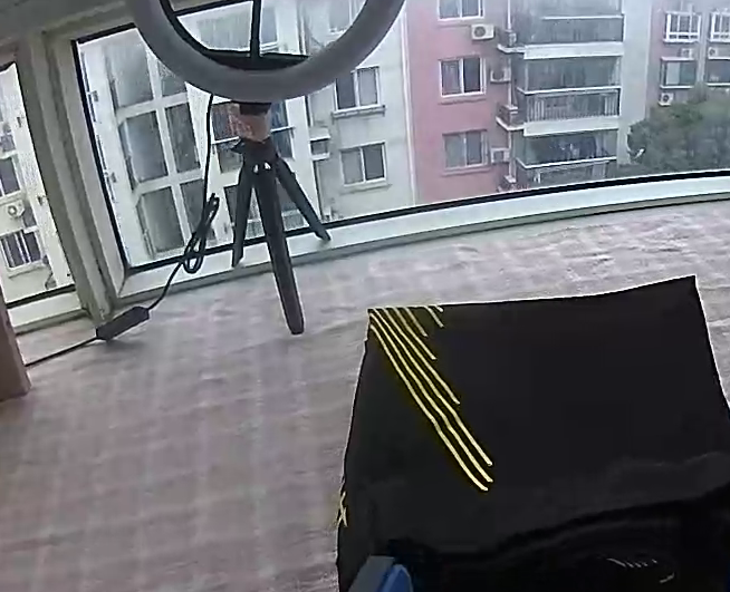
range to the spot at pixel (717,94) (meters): 0.76
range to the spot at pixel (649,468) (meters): 0.32
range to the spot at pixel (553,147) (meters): 0.78
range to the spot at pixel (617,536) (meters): 0.28
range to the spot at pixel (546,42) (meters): 0.72
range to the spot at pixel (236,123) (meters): 0.59
